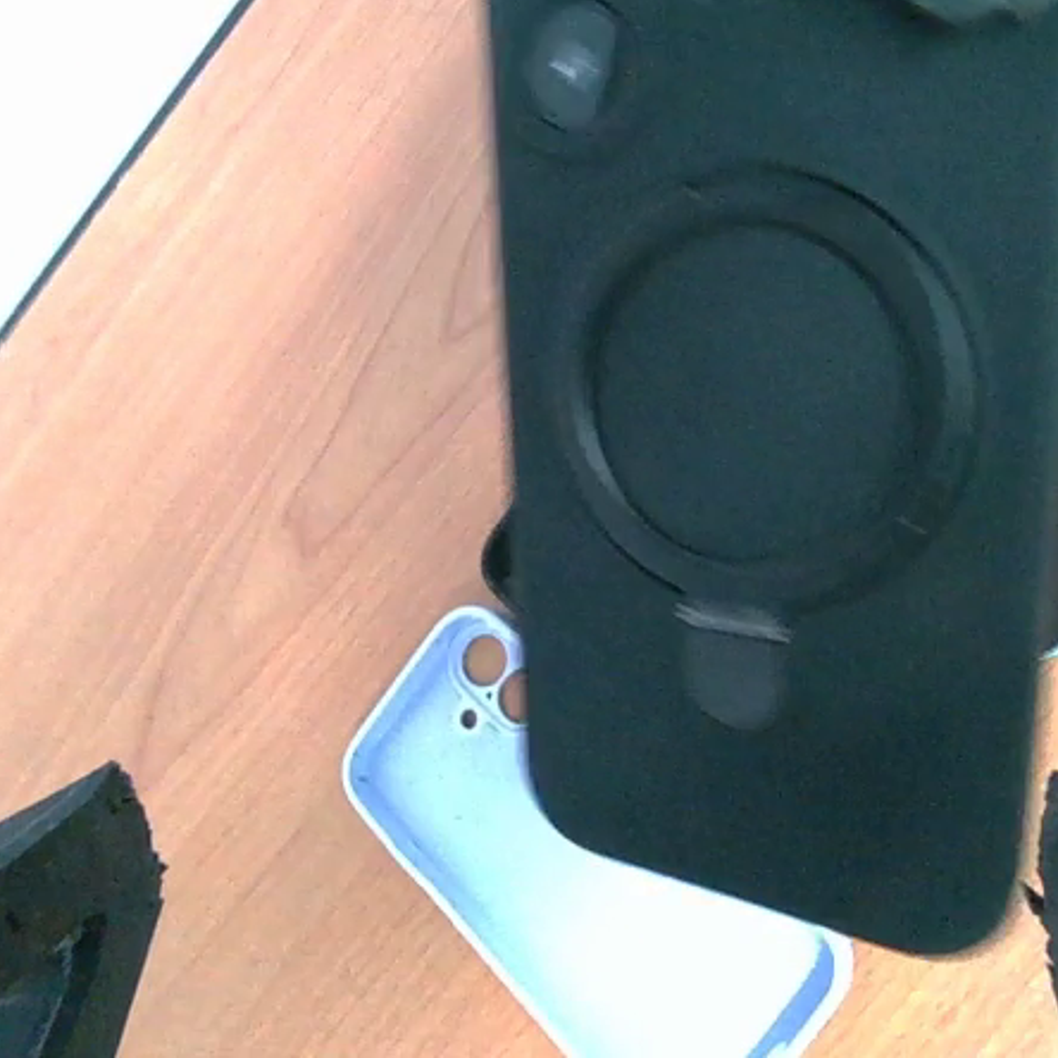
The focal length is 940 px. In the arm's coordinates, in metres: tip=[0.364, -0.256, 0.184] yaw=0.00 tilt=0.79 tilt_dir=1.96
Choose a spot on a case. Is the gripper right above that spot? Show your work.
Case: at (630, 961)
Where the gripper would land: (686, 811)
Gap right in the picture ≈ -0.055 m
Gap up in the picture ≈ -0.046 m
Picture right, in the arm's axes = (cos(yaw), sin(yaw)) = (cos(0.00), sin(0.00)) = (1.000, 0.000)
Picture up, in the arm's axes = (-sin(yaw), cos(yaw)) = (0.000, 1.000)
Move = gap right × picture right + gap up × picture up = -0.055 × (1.000, 0.000) + (-0.046) × (0.000, 1.000) = (-0.055, -0.046) m
New position = tip + move = (0.364, -0.256) + (-0.055, -0.046) = (0.309, -0.302) m
Distance to move = √((-0.055)² + (-0.046)²) = 0.072 m
Lined up (within 0.02 m)? 0.072 ≥ 0.02, so no
